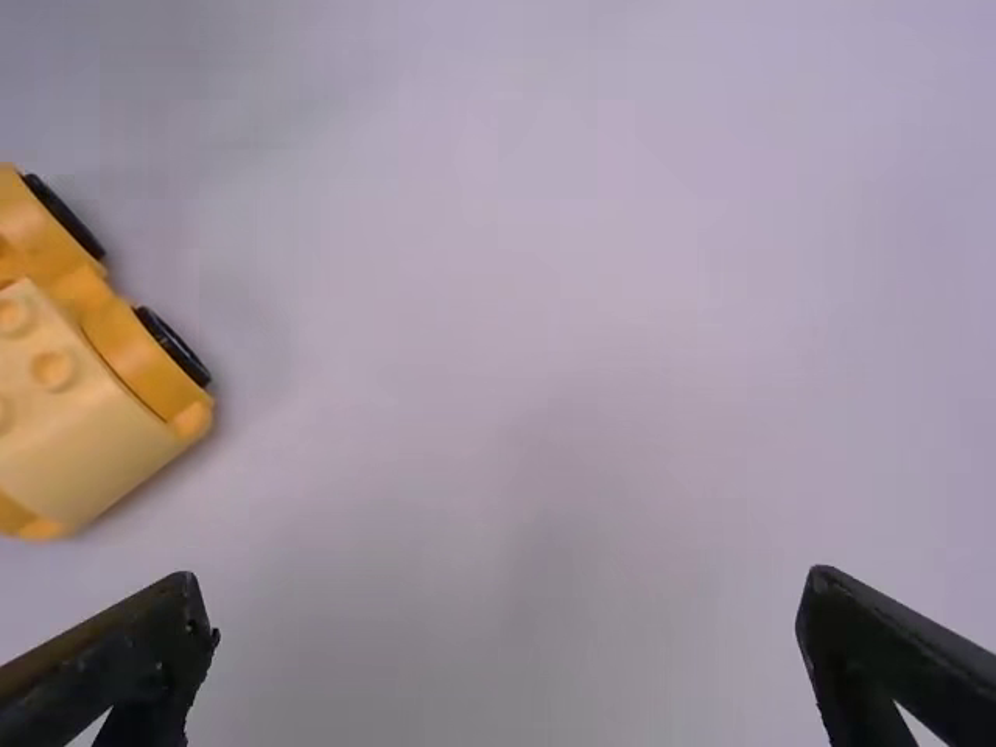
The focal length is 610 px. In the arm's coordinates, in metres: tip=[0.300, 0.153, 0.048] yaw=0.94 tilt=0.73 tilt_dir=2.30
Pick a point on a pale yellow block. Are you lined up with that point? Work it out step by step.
Pale yellow block: pixel (81, 442)
Where the gripper would land if lowered straight down: (451, 574)
Error right in the picture ≈ -0.087 m
Error up in the picture ≈ 0.032 m
Picture right, in the arm's axes = (cos(yaw), sin(yaw)) = (cos(0.94), sin(0.94)) = (0.590, 0.808)
Picture up, in the arm's axes = (-sin(yaw), cos(yaw)) = (-0.808, 0.590)
Move = error right * picture right + error up * picture up = -0.087 * (0.590, 0.808) + 0.032 * (-0.808, 0.590) = (-0.077, -0.051) m
Target = tip + move = (0.300, 0.153) + (-0.077, -0.051) = (0.223, 0.102) m
Length of the move = sqrt((-0.077)^2 + (-0.051)^2) = 0.092 m
Lined up (within 0.02 m)? 0.092 >= 0.02, so no
